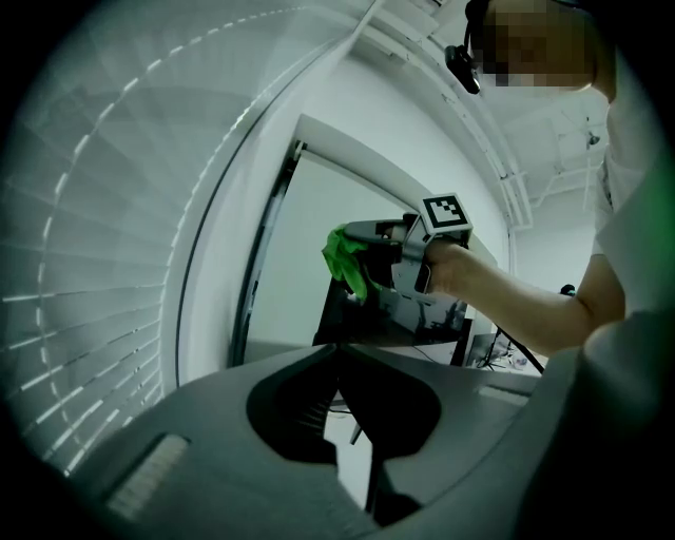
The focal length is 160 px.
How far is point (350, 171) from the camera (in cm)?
76.0
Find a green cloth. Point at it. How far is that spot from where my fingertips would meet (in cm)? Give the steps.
Where the fingertips would meet: pixel (348, 340), depth: about 11.0 cm
Green cloth: pixel (339, 252), depth: about 27.6 cm
Ahead = object depth - fingertip depth = 27.6 - 11.0 = 16.6 cm
Right of the fingertips: about -0.5 cm
Down from the fingertips: about -7.9 cm
Distance = sqrt(ahead^2 + right^2 + down^2) = sqrt(16.6^2 + (-0.5)^2 + (-7.9)^2) = 18.4 cm
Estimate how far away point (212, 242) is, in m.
0.217
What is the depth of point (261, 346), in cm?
53.4
